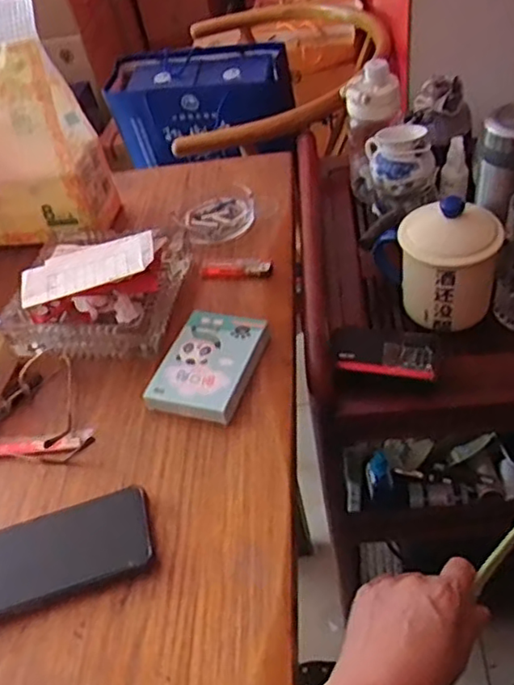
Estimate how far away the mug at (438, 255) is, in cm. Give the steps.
Edges: (452, 195), (452, 332)
Actual size: about 15.6 cm
Apparent size = 332 - 195 = 137 px
Focal length: about 630 px
Distance = focal length * actual size / apparent size = 630 * 15.6 / 137 = 71.7 cm
